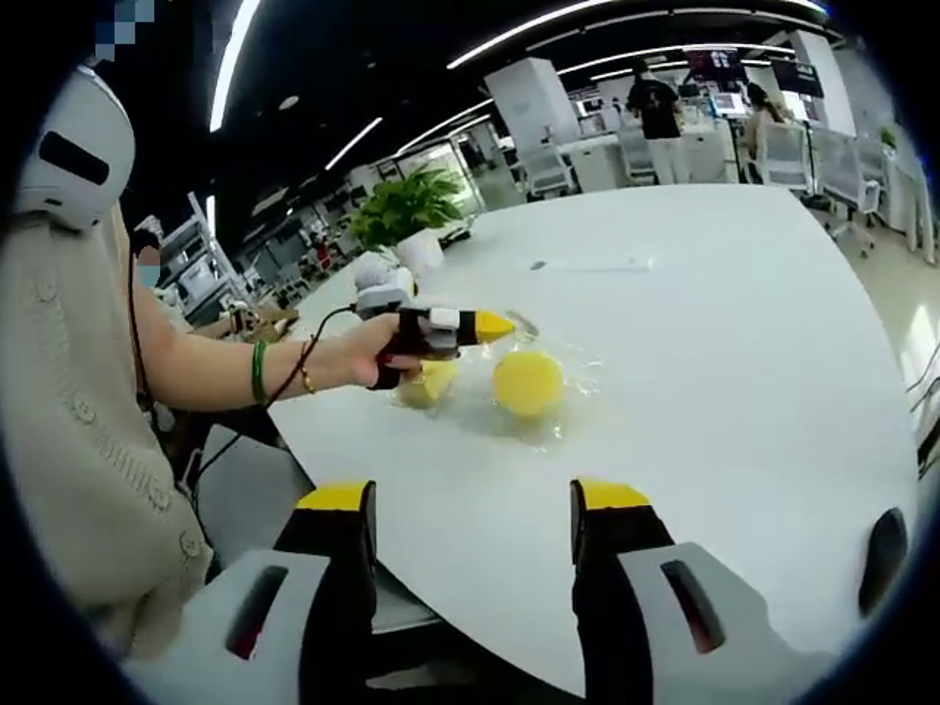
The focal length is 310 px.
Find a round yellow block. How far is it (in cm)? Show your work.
Position in the image: (526, 378)
Edges: (494, 384), (563, 384)
Apparent span = 563 − 494 = 69 px
True span ≈ 7.2 cm
Distance from the camera = focal length × true span / apparent span = 310 × 7.2 / 69 = 32.3 cm
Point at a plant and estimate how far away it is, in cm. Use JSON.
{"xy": [413, 204], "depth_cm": 84.1}
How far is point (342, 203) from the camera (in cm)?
529.1
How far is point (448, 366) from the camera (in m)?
0.459
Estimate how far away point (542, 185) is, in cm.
299.1
